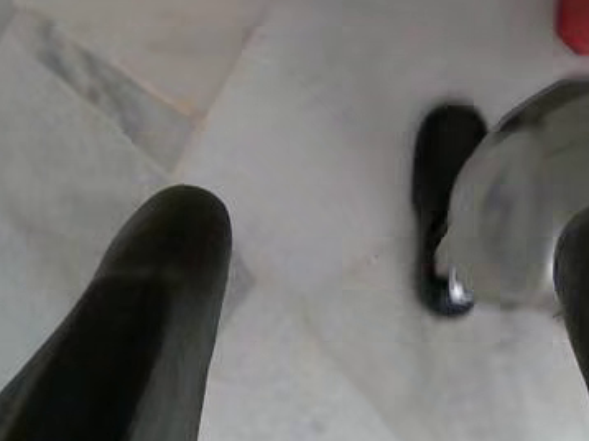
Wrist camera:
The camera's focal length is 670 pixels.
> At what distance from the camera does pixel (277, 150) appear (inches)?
24.7 in
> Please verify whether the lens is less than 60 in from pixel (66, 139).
yes
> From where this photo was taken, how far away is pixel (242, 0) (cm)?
61.6 cm
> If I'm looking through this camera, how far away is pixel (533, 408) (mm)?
620 mm
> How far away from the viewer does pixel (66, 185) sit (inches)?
26.3 in
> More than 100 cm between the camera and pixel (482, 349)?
no
